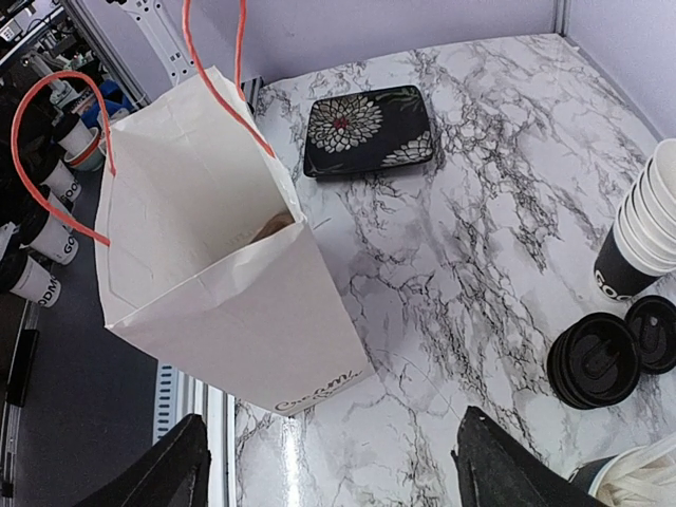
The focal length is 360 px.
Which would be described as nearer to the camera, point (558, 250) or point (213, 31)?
point (558, 250)

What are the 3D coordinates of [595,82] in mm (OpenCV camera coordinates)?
(505, -319, 513)

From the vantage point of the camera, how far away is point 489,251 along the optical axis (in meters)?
0.412

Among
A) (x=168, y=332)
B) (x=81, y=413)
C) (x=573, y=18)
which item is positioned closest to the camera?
(x=168, y=332)

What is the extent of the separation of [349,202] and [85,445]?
0.545 meters

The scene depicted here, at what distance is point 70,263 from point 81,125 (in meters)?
0.334

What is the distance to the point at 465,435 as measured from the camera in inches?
3.51

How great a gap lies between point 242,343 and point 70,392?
1.613 feet

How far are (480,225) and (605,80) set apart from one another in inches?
18.14

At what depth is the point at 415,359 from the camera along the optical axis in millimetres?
372

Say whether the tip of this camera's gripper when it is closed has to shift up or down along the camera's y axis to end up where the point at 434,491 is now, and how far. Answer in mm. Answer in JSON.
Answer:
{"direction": "down", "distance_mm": 185}

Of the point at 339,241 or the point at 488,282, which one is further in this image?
the point at 339,241

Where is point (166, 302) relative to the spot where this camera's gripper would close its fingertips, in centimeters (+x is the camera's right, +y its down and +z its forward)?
(-7.6, -2.8, 6.2)

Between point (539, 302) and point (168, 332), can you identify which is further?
point (539, 302)

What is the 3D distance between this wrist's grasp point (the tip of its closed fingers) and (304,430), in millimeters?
305

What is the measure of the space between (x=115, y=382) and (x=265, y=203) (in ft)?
1.184

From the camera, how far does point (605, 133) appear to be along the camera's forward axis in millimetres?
450

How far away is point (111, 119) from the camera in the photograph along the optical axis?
0.765m

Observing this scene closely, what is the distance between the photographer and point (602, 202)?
398 mm

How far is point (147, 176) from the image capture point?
0.949ft

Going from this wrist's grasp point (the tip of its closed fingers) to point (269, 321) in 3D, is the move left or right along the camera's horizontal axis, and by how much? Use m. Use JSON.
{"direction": "left", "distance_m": 0.035}

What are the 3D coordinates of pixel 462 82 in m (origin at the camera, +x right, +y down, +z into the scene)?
(0.242, -0.306, 0.587)

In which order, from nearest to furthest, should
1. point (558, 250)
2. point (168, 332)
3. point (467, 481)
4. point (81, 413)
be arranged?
1. point (467, 481)
2. point (168, 332)
3. point (558, 250)
4. point (81, 413)

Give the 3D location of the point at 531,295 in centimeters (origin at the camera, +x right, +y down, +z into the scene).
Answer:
(23.1, 5.0, 37.0)

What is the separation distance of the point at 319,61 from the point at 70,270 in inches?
27.61

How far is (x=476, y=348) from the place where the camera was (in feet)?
1.180

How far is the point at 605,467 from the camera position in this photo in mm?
186
